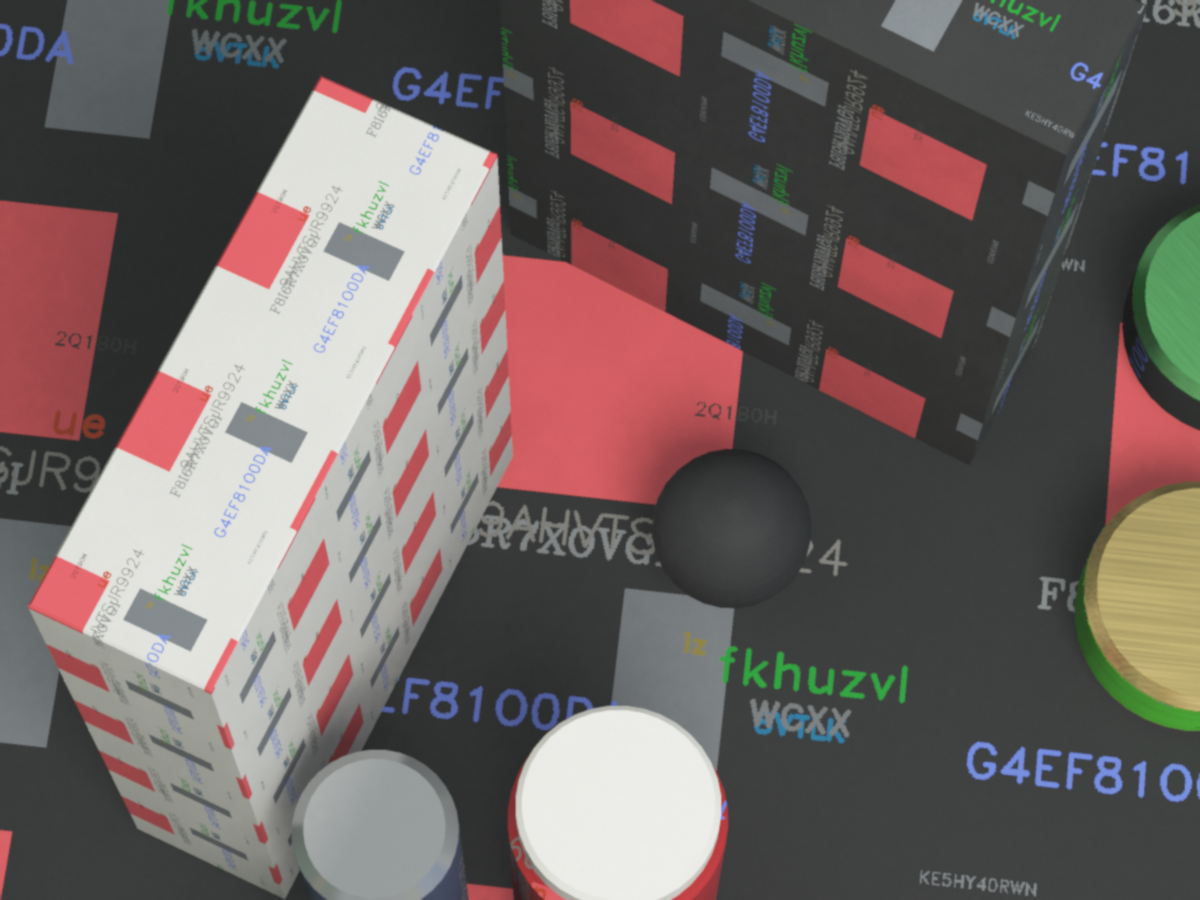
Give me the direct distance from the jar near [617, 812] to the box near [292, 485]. I get 17 cm.
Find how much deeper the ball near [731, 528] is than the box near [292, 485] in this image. 23 cm behind.
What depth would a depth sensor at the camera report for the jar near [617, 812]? That's 115 cm.
